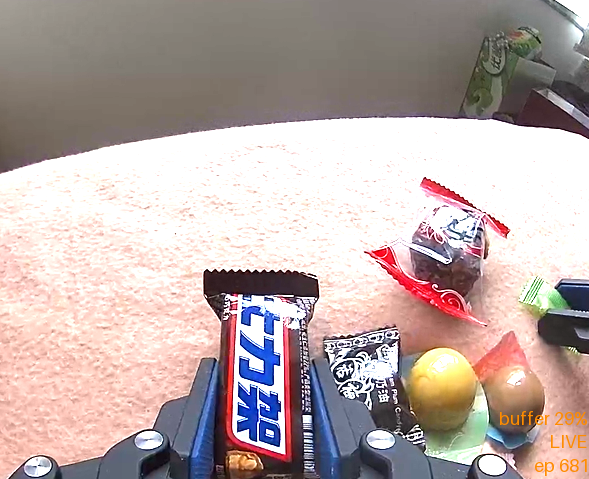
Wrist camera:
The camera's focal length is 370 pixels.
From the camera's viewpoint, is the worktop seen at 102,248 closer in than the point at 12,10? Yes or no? yes
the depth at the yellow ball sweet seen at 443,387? Estimated at 11 centimeters.
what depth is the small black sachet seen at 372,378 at Around 11 centimeters.
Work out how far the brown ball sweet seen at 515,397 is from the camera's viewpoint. I'd estimate 11 centimeters.
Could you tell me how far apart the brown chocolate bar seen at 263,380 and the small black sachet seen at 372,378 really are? Straight line: 4 centimeters.
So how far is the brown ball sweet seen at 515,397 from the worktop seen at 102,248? They're about 18 centimeters apart.
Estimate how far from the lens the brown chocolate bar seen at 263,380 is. The camera is 10 centimeters from the brown chocolate bar seen at 263,380.
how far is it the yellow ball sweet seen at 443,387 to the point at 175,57 That's roughly 62 centimeters.
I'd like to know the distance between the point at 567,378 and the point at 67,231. Approximately 25 centimeters.
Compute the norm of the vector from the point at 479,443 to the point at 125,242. Just about 17 centimeters.
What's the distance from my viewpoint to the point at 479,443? About 11 centimeters from the camera.
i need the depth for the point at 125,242 Estimated at 16 centimeters.
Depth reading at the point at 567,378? Looks like 13 centimeters.
